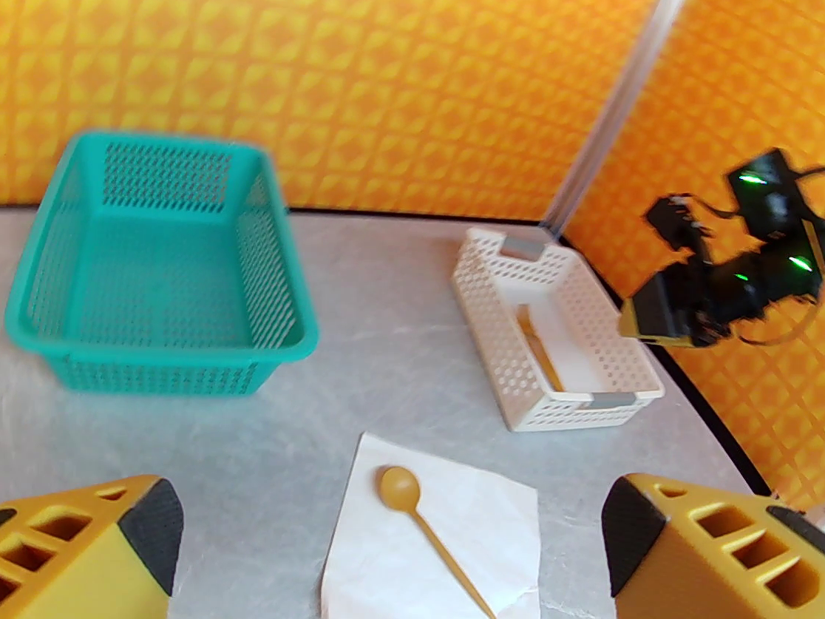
How far forward, along the gripper's axis, is the napkin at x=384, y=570 from the tips of the jaws? Report lengths in inches.
Answer:
5.1 in.
Is the napkin located on the left relative to the gripper in this image? True or false?
Answer:
False.
To center the gripper's aim on the napkin, which vertical direction in the camera picture?
Answer:
Down.
